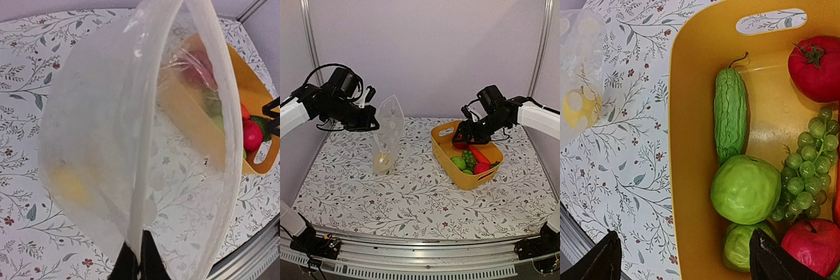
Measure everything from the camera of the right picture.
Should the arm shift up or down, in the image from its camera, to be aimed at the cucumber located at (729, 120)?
Up.
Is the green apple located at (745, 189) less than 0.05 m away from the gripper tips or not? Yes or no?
No.
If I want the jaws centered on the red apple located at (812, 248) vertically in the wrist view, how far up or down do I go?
Down: 0.068 m.
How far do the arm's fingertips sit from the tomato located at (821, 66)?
0.195 m.
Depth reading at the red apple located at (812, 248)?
0.142 m.
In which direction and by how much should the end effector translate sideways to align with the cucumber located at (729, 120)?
Right: 0.054 m.
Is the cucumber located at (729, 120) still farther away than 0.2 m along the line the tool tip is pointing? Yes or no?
No.
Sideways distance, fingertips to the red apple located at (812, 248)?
Right: 0.124 m.
